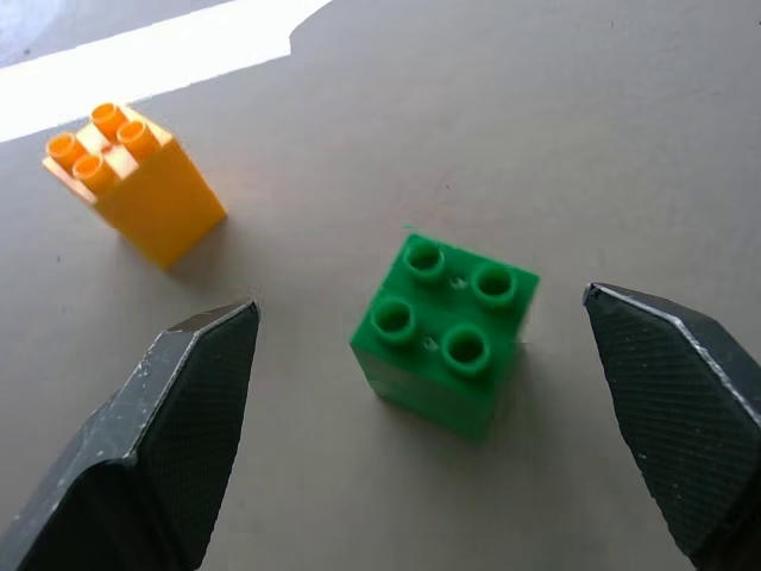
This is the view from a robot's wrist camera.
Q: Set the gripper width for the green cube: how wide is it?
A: 1.2 inches
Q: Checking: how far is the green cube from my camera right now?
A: 3.7 inches
